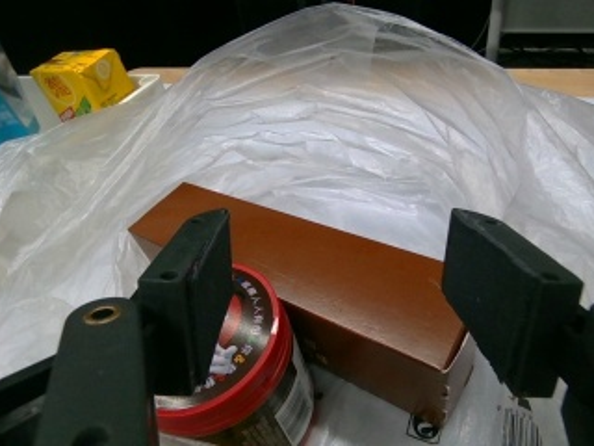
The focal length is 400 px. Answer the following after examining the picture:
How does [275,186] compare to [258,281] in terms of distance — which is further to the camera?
[275,186]

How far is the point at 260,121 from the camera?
27.7cm

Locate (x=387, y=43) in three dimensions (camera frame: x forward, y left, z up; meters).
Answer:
(0.203, -0.046, 0.091)

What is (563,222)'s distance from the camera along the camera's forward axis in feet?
0.47

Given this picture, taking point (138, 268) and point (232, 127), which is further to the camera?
point (232, 127)

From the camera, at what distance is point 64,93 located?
1.096ft

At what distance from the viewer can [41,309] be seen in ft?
0.74

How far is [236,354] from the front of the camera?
0.14 m

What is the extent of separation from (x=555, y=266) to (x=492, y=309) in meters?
0.01

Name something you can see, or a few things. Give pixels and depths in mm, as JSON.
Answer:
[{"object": "can", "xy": [240, 372], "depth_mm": 133}, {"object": "box", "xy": [329, 270], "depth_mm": 180}, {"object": "carton", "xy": [84, 84], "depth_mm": 317}]

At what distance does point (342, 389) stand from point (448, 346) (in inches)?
2.79

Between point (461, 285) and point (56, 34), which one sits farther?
point (56, 34)

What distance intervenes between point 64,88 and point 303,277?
10.93 inches

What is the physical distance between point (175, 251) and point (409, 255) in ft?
0.40

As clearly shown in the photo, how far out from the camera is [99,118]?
23.8cm

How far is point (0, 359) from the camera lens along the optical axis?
0.704ft

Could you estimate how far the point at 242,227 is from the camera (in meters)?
0.21

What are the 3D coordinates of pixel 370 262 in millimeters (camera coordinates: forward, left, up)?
(178, -32, -18)
